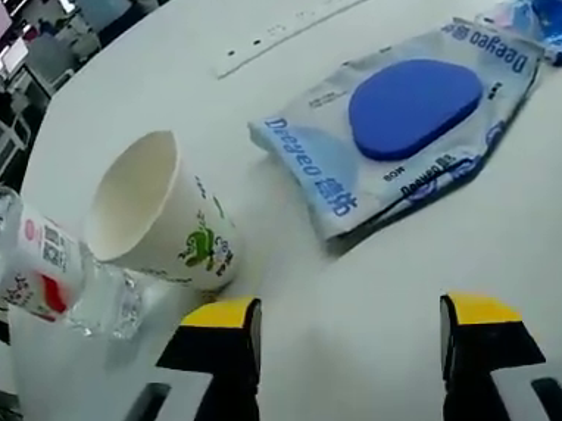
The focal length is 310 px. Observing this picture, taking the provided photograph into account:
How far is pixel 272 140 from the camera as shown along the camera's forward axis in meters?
0.20

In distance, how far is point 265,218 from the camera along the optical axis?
0.21 m

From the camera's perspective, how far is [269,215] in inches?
8.08

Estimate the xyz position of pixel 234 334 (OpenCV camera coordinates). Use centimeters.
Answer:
(-1.5, 3.8, 9.1)

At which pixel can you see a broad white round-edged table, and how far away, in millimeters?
[324,27], 302 millimeters

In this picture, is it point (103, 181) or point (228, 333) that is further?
point (103, 181)

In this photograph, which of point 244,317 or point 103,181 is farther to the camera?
point 103,181

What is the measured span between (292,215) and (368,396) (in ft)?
0.39

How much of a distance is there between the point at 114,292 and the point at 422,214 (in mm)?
201

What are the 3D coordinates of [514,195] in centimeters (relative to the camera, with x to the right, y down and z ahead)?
(13.5, -0.5, 14.5)

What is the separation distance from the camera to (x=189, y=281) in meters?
0.17

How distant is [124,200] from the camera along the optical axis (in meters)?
0.17

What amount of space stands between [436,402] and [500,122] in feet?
0.56

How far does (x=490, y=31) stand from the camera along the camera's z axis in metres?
0.18

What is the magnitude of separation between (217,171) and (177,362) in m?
0.18

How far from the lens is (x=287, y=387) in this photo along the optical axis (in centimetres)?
14.9

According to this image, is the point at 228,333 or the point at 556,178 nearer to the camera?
the point at 228,333

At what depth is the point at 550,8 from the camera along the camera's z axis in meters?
0.17
